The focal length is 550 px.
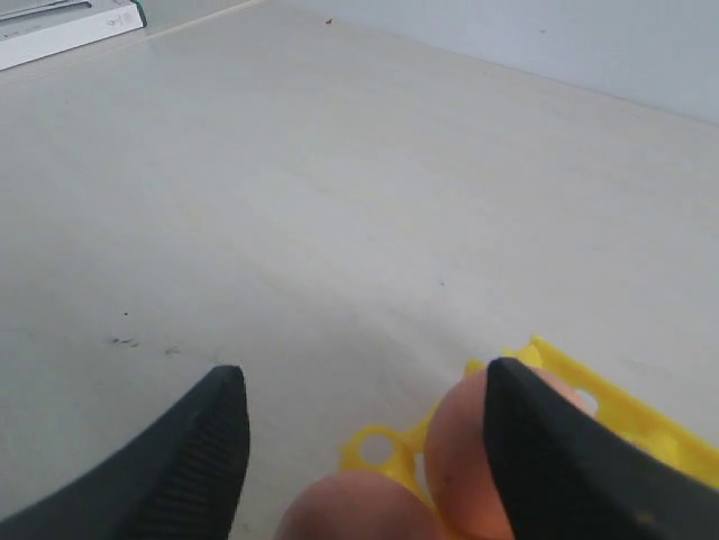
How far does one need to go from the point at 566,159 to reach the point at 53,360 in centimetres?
30.2

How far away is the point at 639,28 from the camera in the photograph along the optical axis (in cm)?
36.5

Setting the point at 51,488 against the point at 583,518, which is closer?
the point at 583,518

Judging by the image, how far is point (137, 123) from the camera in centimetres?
42.6

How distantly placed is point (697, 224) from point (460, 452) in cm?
22.5

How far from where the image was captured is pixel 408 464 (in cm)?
15.3

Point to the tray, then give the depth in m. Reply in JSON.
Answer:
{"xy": [373, 451], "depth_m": 0.207}

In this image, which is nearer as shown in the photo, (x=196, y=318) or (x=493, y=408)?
(x=493, y=408)

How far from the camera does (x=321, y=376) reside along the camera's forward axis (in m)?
0.235

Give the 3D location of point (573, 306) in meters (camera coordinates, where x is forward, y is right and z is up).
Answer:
(0.254, 0.099, -0.027)

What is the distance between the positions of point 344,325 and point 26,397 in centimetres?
13.9

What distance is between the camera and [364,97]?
0.432 meters

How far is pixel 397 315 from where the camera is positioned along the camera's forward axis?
0.257 meters

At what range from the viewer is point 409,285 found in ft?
0.893

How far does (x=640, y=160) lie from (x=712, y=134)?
58 mm

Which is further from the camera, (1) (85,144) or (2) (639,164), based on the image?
(1) (85,144)

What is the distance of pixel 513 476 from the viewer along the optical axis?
0.102 metres

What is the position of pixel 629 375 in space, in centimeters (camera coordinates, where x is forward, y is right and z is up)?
(22.4, 10.9, -5.1)
